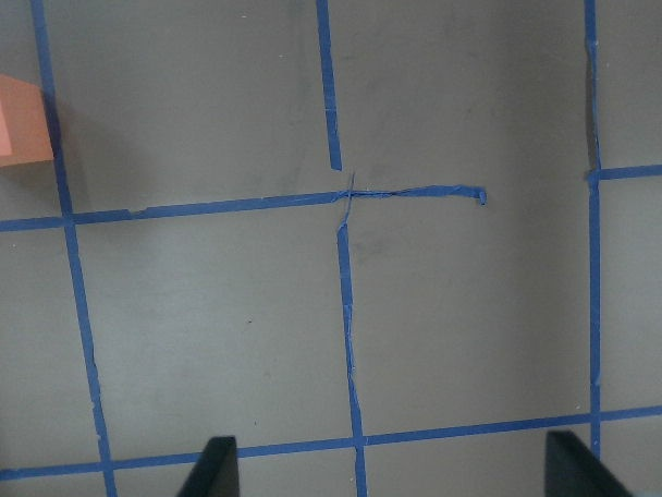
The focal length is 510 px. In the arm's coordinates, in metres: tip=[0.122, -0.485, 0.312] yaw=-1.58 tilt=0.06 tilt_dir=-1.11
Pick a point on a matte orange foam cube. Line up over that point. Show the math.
Matte orange foam cube: at (25, 142)
Spot straight below the gripper: (349, 299)
Error right in the image ≈ -0.258 m
Error up in the image ≈ 0.143 m
Image right, in the arm's axes = (cos(yaw), sin(yaw)) = (cos(-1.58), sin(-1.58)) = (-0.009, -1.000)
Image up, in the arm's axes = (-sin(yaw), cos(yaw)) = (1.000, -0.009)
Move = error right × image right + error up × image up = -0.258 × (-0.009, -1.000) + 0.143 × (1.000, -0.009) = (0.145, 0.257) m
Target = tip + move = (0.122, -0.485) + (0.145, 0.257) = (0.267, -0.228) m
Distance to move = √(0.145² + 0.257²) = 0.295 m
Already lined up (within 0.02 m)? 0.295 ≥ 0.02, so no
